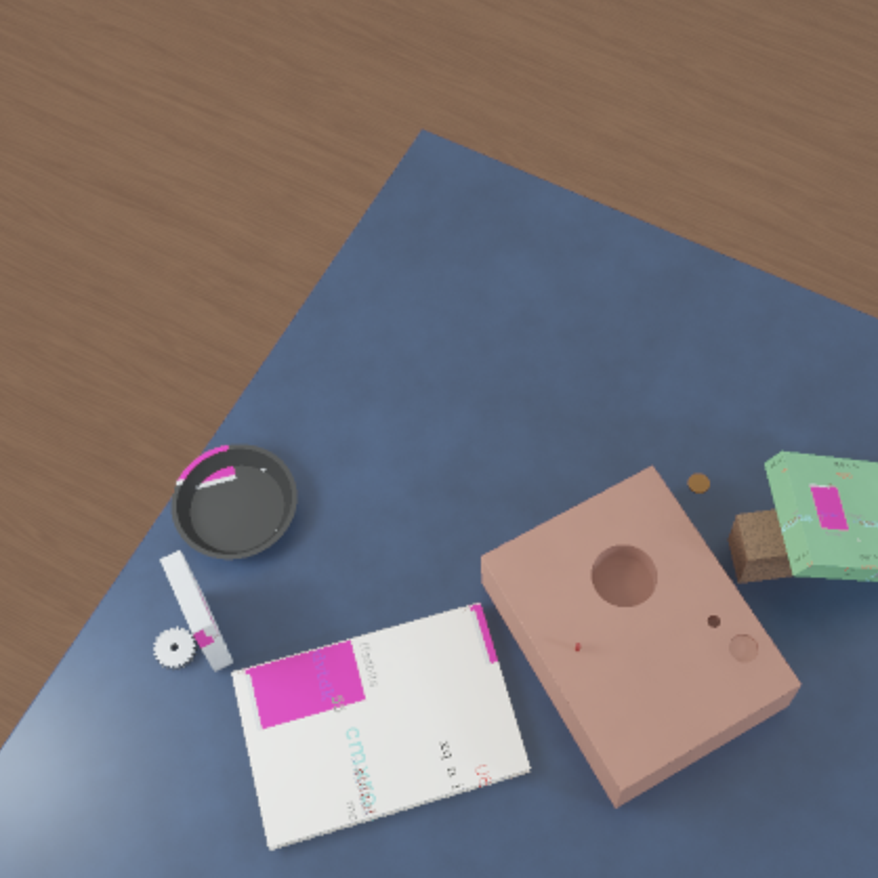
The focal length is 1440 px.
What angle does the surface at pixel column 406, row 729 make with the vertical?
Around 90 degrees
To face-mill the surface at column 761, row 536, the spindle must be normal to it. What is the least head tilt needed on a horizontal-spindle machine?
Around 90 degrees
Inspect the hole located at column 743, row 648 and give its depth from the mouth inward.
Around 5 millimetres
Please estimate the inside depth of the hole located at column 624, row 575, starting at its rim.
Around 26 millimetres
